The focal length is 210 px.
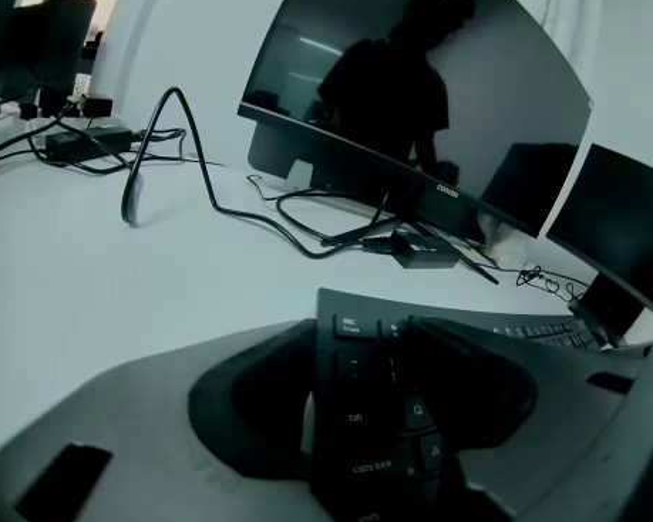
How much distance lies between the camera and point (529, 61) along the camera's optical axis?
152 mm

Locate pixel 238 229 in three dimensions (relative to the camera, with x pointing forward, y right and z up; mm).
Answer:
(217, -92, 30)

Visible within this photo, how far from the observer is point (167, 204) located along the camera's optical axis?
203 millimetres

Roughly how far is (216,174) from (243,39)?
0.850 feet

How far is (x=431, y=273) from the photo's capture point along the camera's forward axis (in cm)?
28.1

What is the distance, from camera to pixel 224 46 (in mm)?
259

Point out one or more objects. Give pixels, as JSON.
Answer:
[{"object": "keyboard", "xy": [364, 427]}]

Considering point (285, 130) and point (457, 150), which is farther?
point (457, 150)

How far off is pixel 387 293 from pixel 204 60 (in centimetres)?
49.4

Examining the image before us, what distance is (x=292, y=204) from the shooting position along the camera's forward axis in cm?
31.3

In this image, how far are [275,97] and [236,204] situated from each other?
13.7cm

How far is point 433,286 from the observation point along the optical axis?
0.830 ft

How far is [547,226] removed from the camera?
41.7 centimetres

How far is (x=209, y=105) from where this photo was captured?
12.47 inches

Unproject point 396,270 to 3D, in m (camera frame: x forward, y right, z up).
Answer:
(0.257, 0.085, -0.014)

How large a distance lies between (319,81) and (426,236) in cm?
26.1

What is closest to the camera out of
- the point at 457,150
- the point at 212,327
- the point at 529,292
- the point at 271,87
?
the point at 212,327
